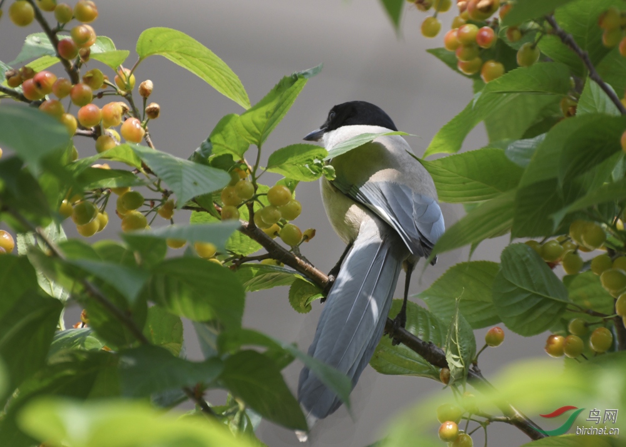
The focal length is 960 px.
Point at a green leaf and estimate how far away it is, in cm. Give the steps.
Position in the image: (499, 99)
Edge pixels: (424, 154), (564, 65)
Size in pixels = sqrt((564 - 424)^2 + (154 - 65)^2) = 166 px
Real size ≈ 11.0 cm
Distance from the camera = focal length * real size / size in pixels = 960 * 11.0 / 166 = 63.6 cm
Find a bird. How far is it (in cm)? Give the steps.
Position in the image: (373, 241)
Edge pixels: (333, 411), (388, 116)
Size in pixels = sqrt((388 - 333)^2 + (411 - 116)^2) = 300 px
Real size ≈ 27.7 cm
Distance from the camera = focal length * real size / size in pixels = 960 * 27.7 / 300 = 88.6 cm
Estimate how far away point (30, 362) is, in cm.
49.8
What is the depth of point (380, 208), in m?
0.898
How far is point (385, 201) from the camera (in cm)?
91.5
